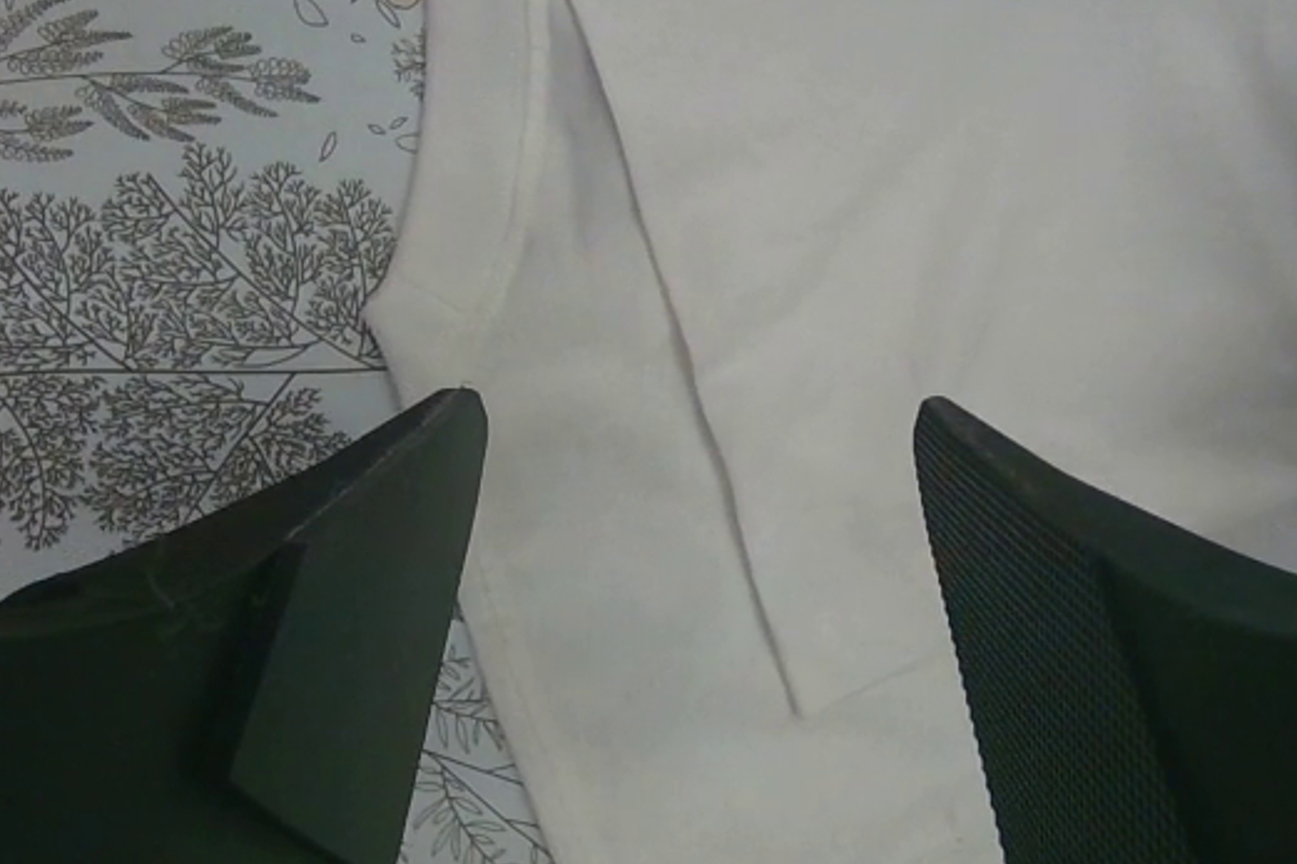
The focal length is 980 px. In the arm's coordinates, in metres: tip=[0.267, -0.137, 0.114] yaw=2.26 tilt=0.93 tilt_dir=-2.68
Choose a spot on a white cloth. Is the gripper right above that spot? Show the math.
White cloth: at (1009, 18)
Going straight down, the gripper lands at: (585, 379)
Error right in the picture ≈ 0.116 m
Error up in the picture ≈ 0.099 m
Picture right, in the arm's axes = (cos(yaw), sin(yaw)) = (cos(2.26), sin(2.26)) = (-0.636, 0.772)
Picture up, in the arm's axes = (-sin(yaw), cos(yaw)) = (-0.772, -0.636)
Move = error right × picture right + error up × picture up = 0.116 × (-0.636, 0.772) + 0.099 × (-0.772, -0.636) = (-0.150, 0.027) m
New position = tip + move = (0.267, -0.137) + (-0.150, 0.027) = (0.117, -0.110) m
Distance to move = √((-0.150)² + 0.027²) = 0.152 m
Lined up (within 0.02 m)? 0.152 ≥ 0.02, so no
